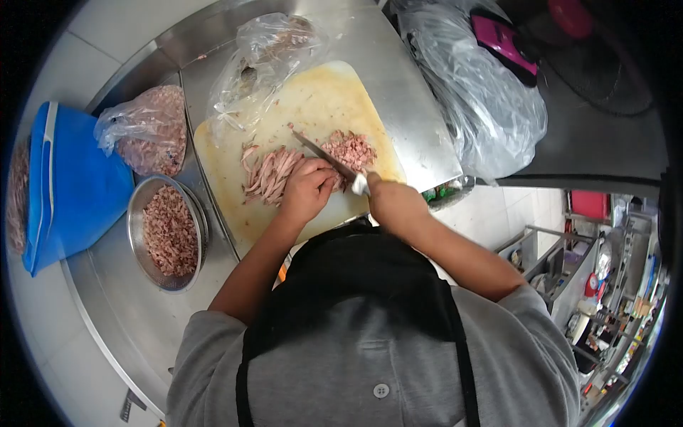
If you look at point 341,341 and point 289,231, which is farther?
point 289,231

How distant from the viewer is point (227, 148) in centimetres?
39.4

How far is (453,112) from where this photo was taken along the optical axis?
43.9 cm

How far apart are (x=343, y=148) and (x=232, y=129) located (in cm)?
23.6

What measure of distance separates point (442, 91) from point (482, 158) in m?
0.211

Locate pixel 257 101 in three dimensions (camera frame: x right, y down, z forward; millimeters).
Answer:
(-176, -252, 385)

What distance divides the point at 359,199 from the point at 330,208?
0.068m

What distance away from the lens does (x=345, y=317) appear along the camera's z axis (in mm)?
223

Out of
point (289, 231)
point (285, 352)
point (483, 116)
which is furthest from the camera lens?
point (483, 116)

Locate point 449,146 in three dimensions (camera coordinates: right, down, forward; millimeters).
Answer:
(273, -191, 484)

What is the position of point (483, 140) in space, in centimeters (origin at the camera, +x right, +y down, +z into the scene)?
(36.0, -20.8, 44.3)

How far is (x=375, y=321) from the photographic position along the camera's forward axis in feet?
0.698

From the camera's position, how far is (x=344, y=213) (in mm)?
449

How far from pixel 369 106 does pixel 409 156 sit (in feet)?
0.475

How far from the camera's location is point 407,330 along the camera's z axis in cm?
19.2

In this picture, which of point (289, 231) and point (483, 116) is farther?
point (483, 116)

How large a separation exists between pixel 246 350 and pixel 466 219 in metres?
1.527

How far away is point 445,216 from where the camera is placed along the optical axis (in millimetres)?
1357

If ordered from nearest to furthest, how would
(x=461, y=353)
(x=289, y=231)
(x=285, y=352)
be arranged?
(x=461, y=353), (x=285, y=352), (x=289, y=231)

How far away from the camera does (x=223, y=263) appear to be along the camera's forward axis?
46.8 centimetres

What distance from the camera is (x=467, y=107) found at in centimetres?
41.5

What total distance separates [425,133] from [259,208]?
41.3 cm

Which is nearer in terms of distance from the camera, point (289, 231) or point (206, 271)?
point (289, 231)
